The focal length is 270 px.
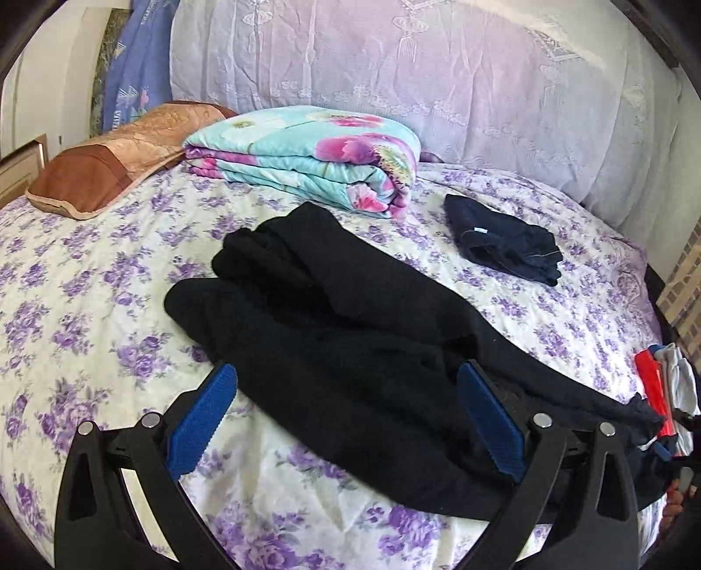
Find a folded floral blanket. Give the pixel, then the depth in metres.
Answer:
[307,162], 0.403 metres

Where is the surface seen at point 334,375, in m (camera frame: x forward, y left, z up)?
(0.156, 0.007, -0.052)

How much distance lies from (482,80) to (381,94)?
0.992ft

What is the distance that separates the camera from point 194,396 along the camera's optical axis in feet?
0.256

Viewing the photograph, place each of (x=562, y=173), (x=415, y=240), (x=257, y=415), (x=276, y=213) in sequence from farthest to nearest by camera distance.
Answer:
(x=562, y=173) → (x=415, y=240) → (x=276, y=213) → (x=257, y=415)

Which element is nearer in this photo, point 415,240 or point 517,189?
point 415,240

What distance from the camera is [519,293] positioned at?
0.380 m

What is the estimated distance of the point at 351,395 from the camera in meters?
0.151

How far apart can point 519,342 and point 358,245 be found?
9.93 inches

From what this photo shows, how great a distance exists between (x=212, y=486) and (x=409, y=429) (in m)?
0.126

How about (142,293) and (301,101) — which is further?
(301,101)

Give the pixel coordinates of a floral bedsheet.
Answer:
(79,316)

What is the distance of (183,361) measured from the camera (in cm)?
17.5

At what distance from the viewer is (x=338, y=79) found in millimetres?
597

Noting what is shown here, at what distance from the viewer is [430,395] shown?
15.3 cm

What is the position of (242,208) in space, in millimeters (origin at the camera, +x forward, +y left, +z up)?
(358, 150, 115)

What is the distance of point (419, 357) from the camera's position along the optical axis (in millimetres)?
185

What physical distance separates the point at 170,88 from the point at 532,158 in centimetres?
124.4

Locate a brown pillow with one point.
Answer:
(114,162)

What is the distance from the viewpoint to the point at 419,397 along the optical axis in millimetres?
151

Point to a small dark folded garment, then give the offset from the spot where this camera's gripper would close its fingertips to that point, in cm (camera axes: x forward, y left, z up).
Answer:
(504, 241), offset (27.3, -27.2, 11.5)
